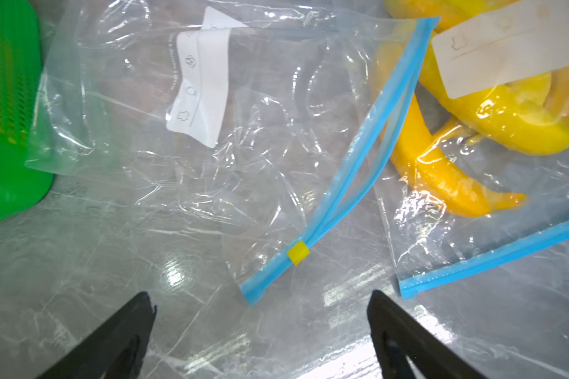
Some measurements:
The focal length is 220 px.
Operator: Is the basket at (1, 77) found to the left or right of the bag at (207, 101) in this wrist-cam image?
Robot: Left.
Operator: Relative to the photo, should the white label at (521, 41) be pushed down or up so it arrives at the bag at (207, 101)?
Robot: Down.
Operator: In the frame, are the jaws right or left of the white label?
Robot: Left.
